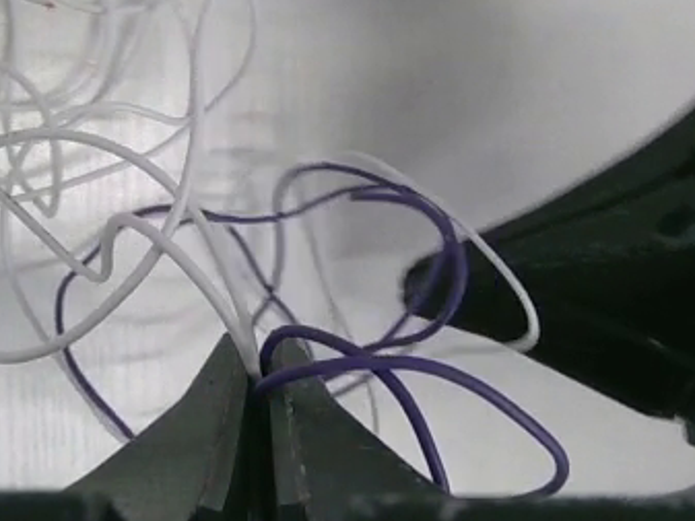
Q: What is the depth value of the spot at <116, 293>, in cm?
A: I'd say 20.4 centimetres.
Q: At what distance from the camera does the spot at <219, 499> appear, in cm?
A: 7.5 centimetres.
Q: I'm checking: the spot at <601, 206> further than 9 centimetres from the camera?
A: yes
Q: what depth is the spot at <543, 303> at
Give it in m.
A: 0.226 metres.
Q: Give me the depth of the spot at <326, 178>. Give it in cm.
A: Close to 25.6 centimetres.
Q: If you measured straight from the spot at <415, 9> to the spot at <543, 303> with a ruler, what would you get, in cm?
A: That's roughly 10.8 centimetres.
